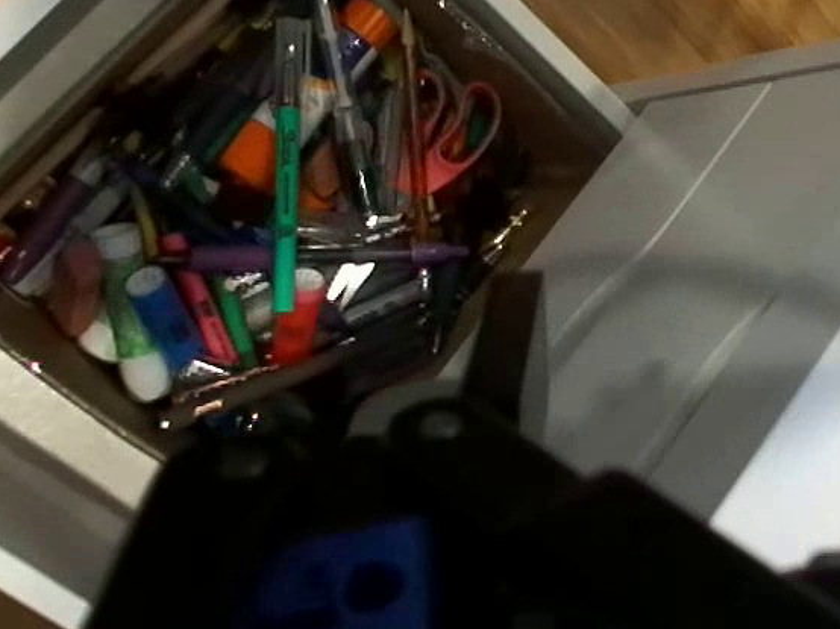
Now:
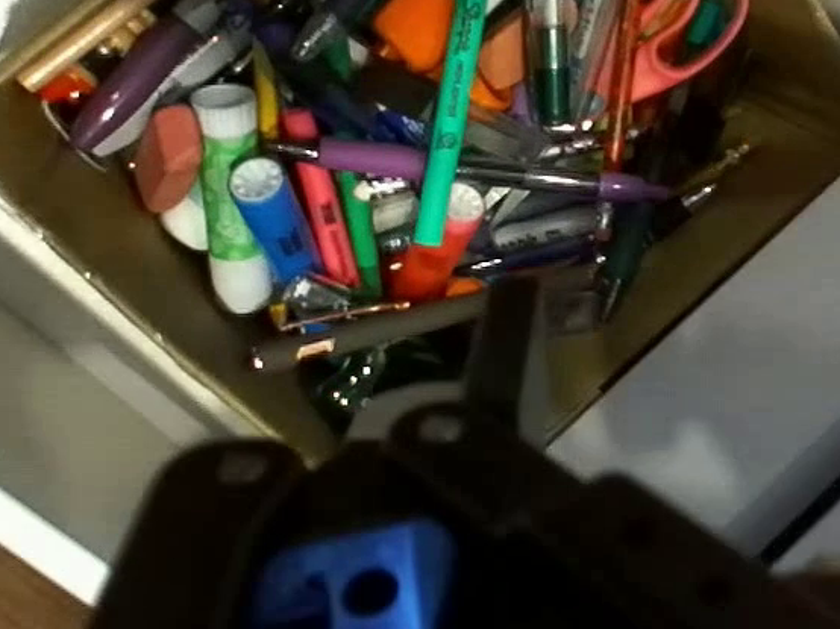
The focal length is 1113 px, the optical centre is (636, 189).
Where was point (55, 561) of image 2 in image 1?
[23, 593]
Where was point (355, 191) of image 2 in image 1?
[224, 286]
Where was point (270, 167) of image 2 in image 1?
[156, 271]
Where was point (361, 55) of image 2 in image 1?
[215, 187]
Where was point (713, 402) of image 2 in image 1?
hidden
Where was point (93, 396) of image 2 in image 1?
[40, 507]
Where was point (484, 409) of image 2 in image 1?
on the gripper
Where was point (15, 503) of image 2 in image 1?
out of view
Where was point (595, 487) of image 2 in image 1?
on the gripper
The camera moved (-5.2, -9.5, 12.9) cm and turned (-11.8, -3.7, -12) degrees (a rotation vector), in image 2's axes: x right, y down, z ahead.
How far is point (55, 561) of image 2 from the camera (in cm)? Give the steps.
In image 1: (23, 593)
Lens distortion: small
Corrected for the turn = (23, 593) rotated by (11.8, 3.7, 12) degrees = (93, 224)
Shift in y = 224 - 561 = -337 px
Pixels from centre = 224 - 189 = 35 px
Depth = (focal length * move down - pixels from centre * move ahead) / shift = (1113 * (-9.5) - 35 * 12.9) / (-337) = (-10573.5 - 451.5) / (-337) = -11025 / (-337) = 32.7 cm
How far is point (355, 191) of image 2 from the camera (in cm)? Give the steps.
In image 1: (224, 286)
Lens distortion: small
Corrected for the turn = (224, 286) rotated by (11.8, 3.7, 12) degrees = (313, -22)
Shift in y = -22 - 191 = -213 px
Pixels from centre = -22 - 189 = -211 px
Depth = (focal length * move down - pixels from centre * move ahead) / shift = (1113 * (-9.5) - (-211) * 12.9) / (-213) = (-10573.5 - (-2721.9)) / (-213) = -7851.6 / (-213) = 36.9 cm
